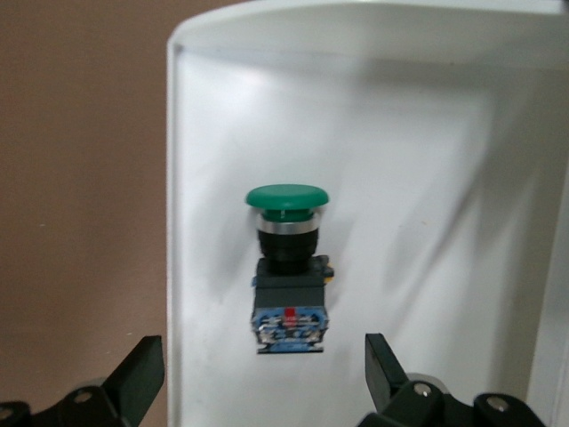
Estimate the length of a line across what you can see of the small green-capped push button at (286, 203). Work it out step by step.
True span ~ 5.3 cm
Opposite edges: (247, 203), (325, 203)
Span in pixels = 325 - 247 = 78 px
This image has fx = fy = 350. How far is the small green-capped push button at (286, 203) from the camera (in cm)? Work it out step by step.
Depth = focal length * true span / span in pixels = 350 * 5.3 / 78 = 23.8 cm
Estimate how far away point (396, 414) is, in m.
0.091
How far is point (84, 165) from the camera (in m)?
0.253
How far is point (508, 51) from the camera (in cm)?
22.0
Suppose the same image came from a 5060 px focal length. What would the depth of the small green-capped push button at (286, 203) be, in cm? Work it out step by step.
Depth = focal length * true span / span in pixels = 5060 * 5.3 / 78 = 343.8 cm
